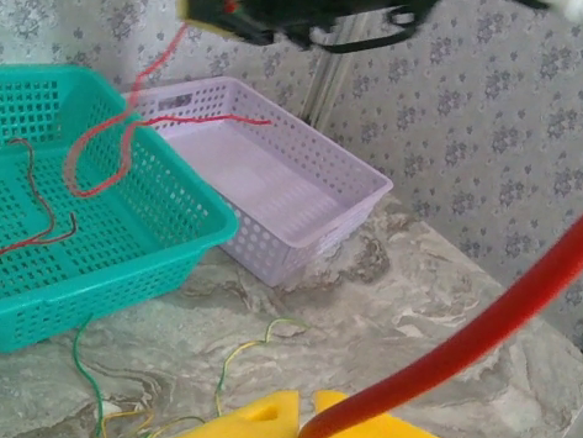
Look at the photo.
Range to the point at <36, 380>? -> 0.408 m
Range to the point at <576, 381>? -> 0.620 m
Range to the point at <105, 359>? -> 0.443 m
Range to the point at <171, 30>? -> 0.703 m
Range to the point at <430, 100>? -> 0.843 m
